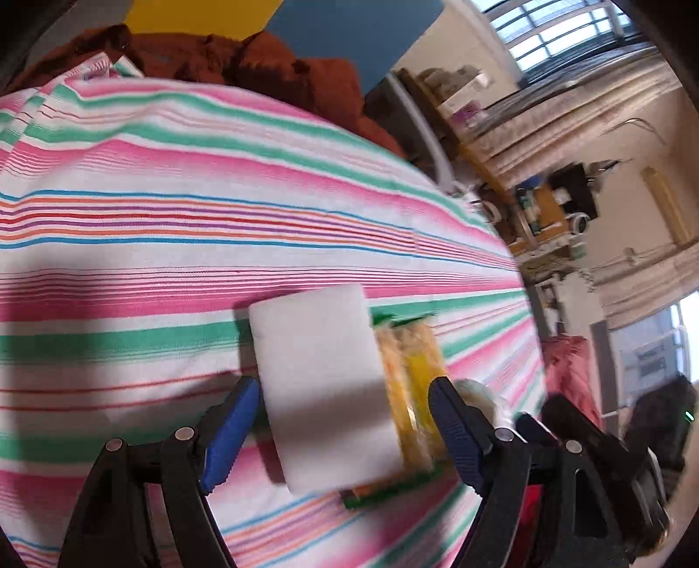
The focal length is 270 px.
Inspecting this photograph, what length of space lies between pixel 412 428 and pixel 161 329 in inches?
5.33

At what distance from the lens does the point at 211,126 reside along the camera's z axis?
0.479 feet

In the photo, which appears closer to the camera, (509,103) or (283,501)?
(283,501)

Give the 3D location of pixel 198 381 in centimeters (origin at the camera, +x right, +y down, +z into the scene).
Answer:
(-6.5, 3.4, 10.6)

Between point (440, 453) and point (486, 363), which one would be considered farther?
point (486, 363)

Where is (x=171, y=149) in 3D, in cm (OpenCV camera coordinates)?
(-10.9, -9.9, 12.3)

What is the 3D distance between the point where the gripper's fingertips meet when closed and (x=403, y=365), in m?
0.038

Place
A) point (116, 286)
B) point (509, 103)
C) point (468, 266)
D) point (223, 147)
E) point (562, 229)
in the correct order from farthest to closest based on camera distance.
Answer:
1. point (562, 229)
2. point (509, 103)
3. point (468, 266)
4. point (223, 147)
5. point (116, 286)

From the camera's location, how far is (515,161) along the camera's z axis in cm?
102.5

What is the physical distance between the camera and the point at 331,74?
215mm

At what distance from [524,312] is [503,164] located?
3.395 feet

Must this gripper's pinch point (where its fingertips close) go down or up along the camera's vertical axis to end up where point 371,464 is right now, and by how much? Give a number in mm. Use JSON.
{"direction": "down", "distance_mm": 39}

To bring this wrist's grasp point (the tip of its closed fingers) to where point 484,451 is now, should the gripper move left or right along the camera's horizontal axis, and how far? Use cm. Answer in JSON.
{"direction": "right", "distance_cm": 4.3}

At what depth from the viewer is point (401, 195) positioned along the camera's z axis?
263mm

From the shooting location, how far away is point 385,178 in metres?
0.253

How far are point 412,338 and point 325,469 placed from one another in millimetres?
91

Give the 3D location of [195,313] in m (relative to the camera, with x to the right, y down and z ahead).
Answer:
(-0.070, 0.004, 0.114)

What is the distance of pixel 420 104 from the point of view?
27.06 inches

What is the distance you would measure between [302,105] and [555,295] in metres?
2.708

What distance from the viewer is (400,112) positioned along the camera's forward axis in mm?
530

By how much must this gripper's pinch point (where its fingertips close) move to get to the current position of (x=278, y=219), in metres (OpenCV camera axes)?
(-0.041, -0.089, 0.031)

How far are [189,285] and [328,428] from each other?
0.094 metres

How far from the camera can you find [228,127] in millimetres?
155

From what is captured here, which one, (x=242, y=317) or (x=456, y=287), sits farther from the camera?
(x=456, y=287)

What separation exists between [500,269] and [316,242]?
397 mm

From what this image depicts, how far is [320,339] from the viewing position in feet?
0.388

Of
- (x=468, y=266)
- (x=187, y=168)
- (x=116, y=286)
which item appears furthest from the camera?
(x=468, y=266)
